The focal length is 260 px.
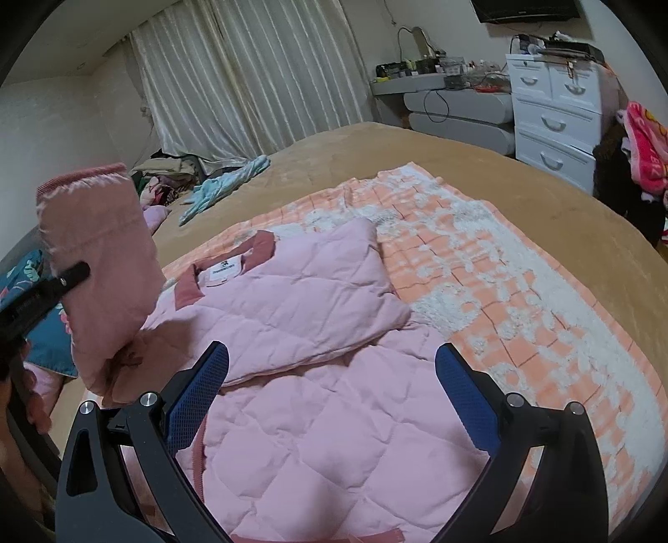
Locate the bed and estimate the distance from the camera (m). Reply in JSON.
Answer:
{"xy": [418, 155], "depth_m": 0.668}

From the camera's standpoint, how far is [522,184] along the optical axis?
39.7 cm

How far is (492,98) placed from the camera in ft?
3.012

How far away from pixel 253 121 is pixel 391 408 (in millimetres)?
2741

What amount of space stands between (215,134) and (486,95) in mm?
2400

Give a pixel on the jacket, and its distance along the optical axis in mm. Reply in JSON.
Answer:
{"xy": [317, 422], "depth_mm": 198}

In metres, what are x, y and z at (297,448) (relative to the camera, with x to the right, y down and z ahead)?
(-0.030, 0.149, 0.182)

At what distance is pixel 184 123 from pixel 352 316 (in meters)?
2.796

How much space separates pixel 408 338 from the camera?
0.232 metres

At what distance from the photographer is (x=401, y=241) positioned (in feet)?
1.267

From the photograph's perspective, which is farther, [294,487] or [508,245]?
[508,245]

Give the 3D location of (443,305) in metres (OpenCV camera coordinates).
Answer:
(0.125, 0.035, 0.269)

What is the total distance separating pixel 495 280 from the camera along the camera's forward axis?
26.8cm

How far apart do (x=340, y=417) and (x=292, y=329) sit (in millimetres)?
105

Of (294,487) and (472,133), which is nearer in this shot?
(294,487)

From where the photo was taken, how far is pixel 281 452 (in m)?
0.182

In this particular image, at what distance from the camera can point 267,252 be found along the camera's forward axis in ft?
1.436

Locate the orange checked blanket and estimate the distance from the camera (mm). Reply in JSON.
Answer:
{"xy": [480, 267], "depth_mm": 291}

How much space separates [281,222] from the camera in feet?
1.914

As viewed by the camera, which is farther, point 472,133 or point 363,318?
point 472,133
